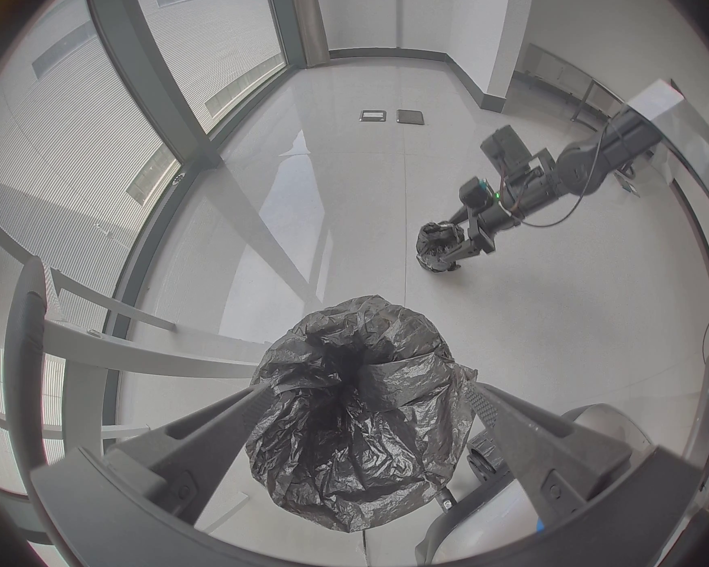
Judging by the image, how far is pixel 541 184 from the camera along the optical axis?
0.20 m

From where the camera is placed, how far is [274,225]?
1.939 ft

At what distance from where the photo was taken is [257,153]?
763 mm

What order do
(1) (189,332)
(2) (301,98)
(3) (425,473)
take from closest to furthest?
(3) (425,473) < (1) (189,332) < (2) (301,98)

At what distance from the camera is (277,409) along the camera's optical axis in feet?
0.63

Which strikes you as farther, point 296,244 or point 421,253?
point 296,244

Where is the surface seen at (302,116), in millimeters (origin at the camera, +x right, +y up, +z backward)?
(-267, 839, -867)

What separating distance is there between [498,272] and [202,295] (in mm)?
806

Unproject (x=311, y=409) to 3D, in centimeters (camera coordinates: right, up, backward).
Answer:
(-5.0, -14.4, -21.6)

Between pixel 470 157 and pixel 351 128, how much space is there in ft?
1.64

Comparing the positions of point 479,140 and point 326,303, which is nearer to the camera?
point 326,303

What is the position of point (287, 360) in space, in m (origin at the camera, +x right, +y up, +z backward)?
(-0.072, -0.082, -0.211)

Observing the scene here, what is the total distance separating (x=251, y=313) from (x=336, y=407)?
1.147 ft

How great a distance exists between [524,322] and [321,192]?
0.68m

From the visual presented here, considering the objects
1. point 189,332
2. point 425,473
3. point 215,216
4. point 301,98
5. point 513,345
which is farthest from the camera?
point 301,98

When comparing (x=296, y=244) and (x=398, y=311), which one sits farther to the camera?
(x=296, y=244)

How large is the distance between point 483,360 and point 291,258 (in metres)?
0.53

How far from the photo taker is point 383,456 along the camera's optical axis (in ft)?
0.64

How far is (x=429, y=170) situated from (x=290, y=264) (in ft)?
1.77

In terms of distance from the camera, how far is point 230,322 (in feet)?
1.59

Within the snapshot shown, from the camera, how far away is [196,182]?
738 mm

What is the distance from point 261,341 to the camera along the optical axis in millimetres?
462

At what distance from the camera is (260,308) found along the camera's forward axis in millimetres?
494
